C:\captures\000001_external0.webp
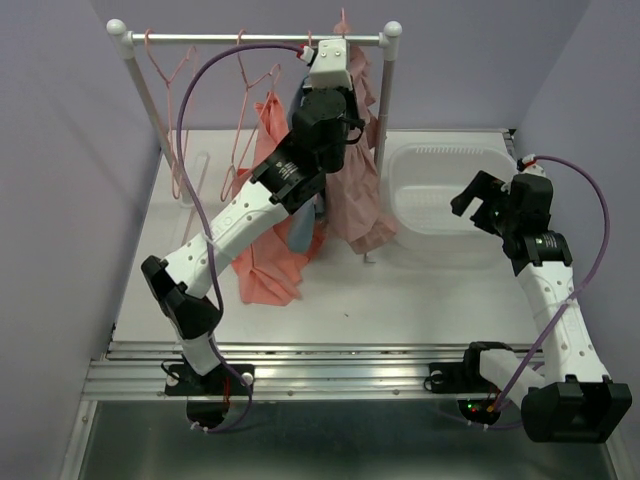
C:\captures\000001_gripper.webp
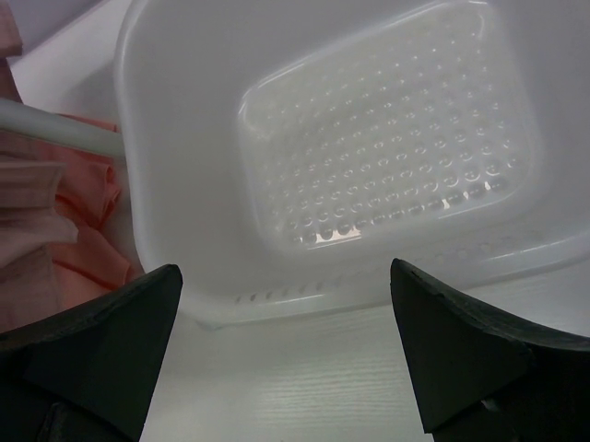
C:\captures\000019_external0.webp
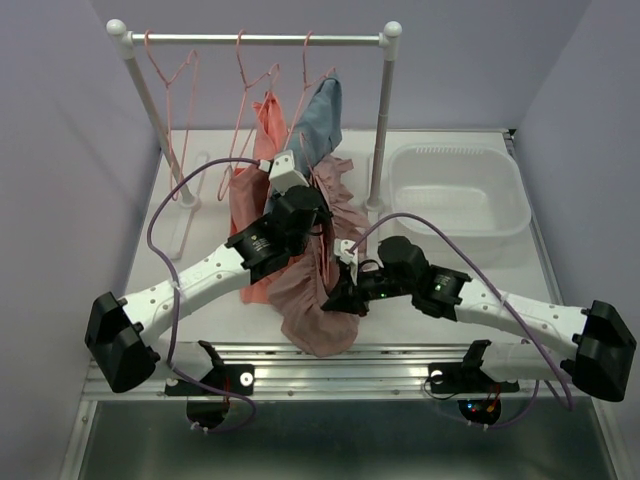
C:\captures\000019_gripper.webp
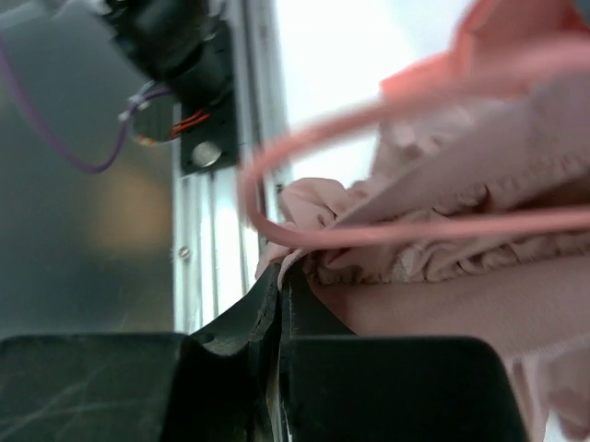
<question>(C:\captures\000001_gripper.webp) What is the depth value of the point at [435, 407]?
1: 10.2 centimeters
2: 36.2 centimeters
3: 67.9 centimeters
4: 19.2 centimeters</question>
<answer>1: 10.2 centimeters</answer>
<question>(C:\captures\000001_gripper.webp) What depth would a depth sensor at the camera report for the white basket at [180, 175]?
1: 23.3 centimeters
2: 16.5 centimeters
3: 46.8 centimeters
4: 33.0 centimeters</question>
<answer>4: 33.0 centimeters</answer>
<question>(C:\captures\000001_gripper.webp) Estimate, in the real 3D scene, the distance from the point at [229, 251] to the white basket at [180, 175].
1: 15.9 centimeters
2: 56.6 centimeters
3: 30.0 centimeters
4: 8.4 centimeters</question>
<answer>4: 8.4 centimeters</answer>
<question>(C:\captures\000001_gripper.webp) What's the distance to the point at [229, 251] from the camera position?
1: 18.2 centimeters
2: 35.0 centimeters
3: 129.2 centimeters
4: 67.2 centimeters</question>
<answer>2: 35.0 centimeters</answer>
